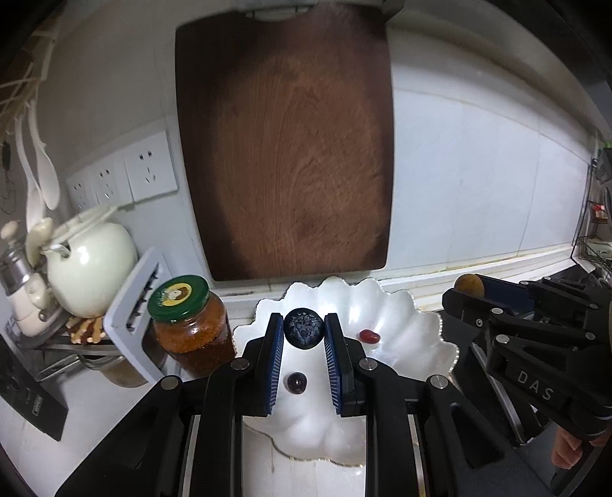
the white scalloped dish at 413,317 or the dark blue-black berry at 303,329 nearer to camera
dark blue-black berry
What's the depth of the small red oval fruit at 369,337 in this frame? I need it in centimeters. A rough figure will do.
33
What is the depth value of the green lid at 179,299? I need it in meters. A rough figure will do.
0.24
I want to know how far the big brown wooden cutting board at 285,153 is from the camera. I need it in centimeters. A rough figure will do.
26
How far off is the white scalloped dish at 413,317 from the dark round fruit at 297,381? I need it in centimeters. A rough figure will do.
19
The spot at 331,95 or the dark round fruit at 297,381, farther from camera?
dark round fruit at 297,381
